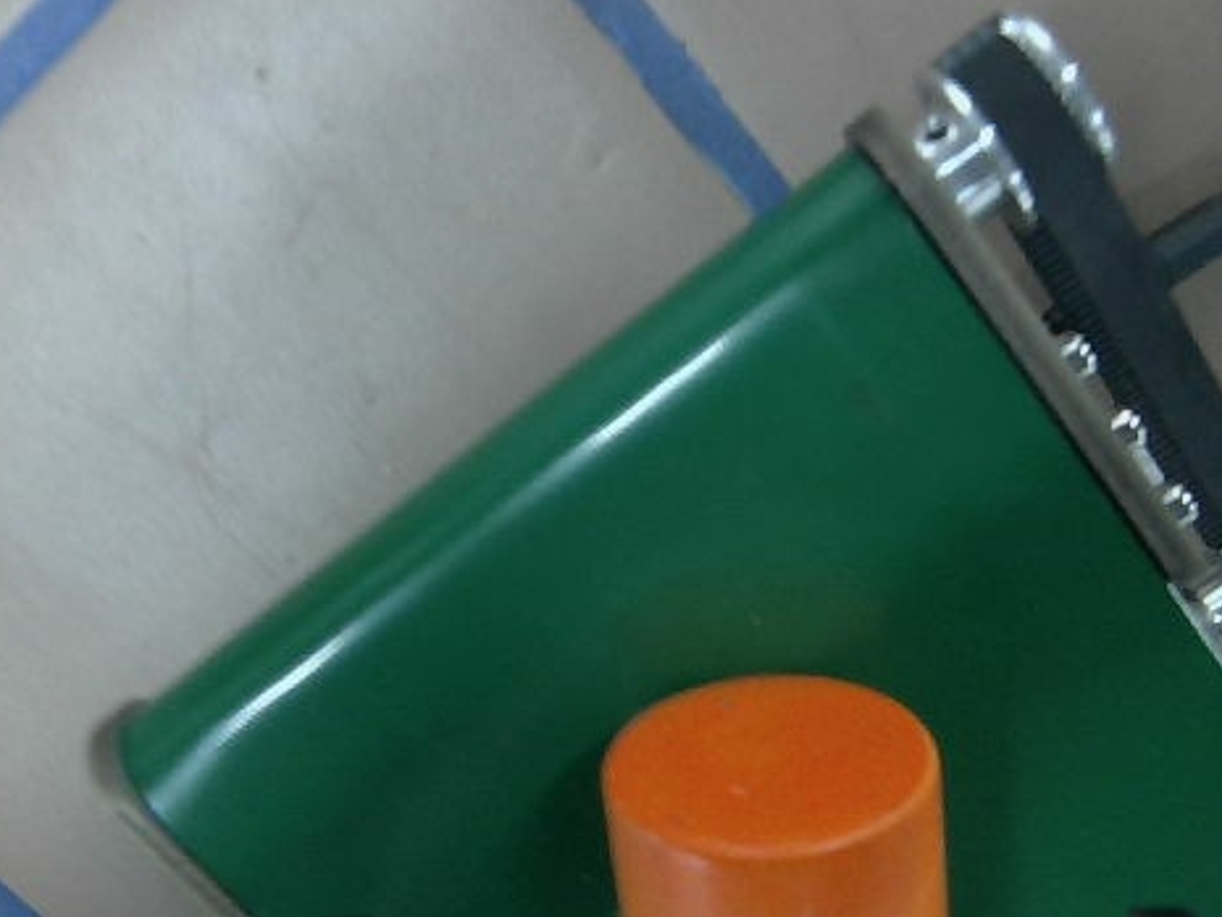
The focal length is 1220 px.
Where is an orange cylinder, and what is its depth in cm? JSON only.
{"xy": [776, 800], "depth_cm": 15.9}
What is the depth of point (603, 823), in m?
0.194
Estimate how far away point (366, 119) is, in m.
0.233
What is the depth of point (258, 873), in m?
0.198
